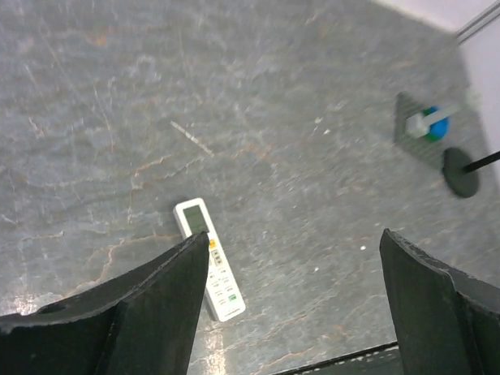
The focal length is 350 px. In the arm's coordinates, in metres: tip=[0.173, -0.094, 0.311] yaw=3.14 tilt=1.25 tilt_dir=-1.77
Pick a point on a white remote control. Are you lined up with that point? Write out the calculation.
White remote control: at (221, 291)
Spot straight below the gripper: (165, 287)
Error right in the picture: about 0.061 m
Error up in the picture: about -0.004 m
Picture right, in the arm's axes = (cos(yaw), sin(yaw)) = (cos(3.14), sin(3.14)) = (-1.000, 0.002)
Picture up, in the arm's axes = (-sin(yaw), cos(yaw)) = (-0.002, -1.000)
Move = error right * picture right + error up * picture up = 0.061 * (-1.000, 0.002) + (-0.004) * (-0.002, -1.000) = (-0.061, 0.004) m
Goal = tip + move = (0.173, -0.094) + (-0.061, 0.004) = (0.112, -0.090) m
Length of the move = sqrt((-0.061)^2 + 0.004^2) = 0.061 m
Lined up (within 0.02 m)? 0.061 >= 0.02, so no
